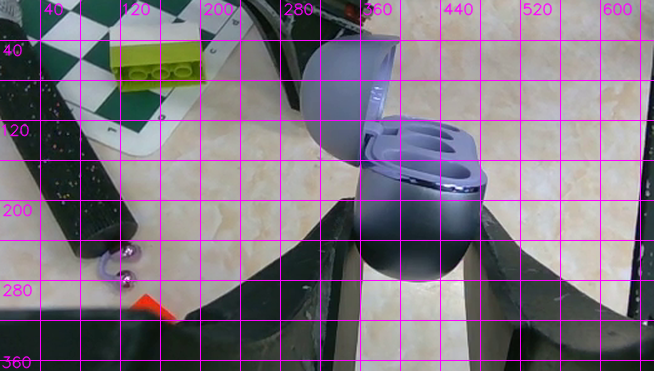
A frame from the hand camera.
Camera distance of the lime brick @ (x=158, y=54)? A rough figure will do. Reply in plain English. About 42 centimeters.
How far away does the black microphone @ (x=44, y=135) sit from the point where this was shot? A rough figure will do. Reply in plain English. Close to 38 centimeters.
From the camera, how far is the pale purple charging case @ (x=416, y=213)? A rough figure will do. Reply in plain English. Roughly 11 centimeters from the viewpoint.
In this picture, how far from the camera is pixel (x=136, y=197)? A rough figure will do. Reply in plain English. Roughly 41 centimeters from the viewpoint.
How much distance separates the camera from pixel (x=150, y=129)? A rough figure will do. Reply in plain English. Maybe 43 centimeters.
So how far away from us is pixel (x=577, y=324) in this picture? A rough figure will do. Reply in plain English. Somewhere near 7 centimeters.
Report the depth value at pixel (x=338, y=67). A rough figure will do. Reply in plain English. 13 centimeters.
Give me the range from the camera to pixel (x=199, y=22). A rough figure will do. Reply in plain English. Estimated at 48 centimeters.
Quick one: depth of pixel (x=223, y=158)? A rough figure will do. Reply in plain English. Close to 43 centimeters.
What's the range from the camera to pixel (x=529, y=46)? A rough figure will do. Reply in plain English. 51 centimeters from the camera.
